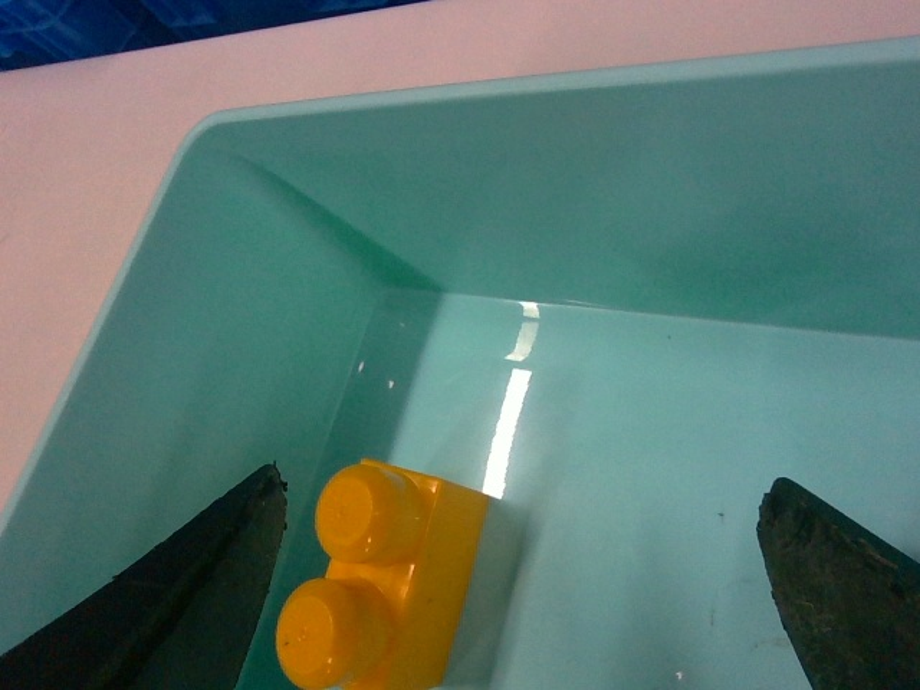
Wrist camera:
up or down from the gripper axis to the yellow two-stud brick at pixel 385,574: down
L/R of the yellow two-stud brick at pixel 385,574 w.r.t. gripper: left
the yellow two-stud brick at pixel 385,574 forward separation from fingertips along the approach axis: 3.4 cm
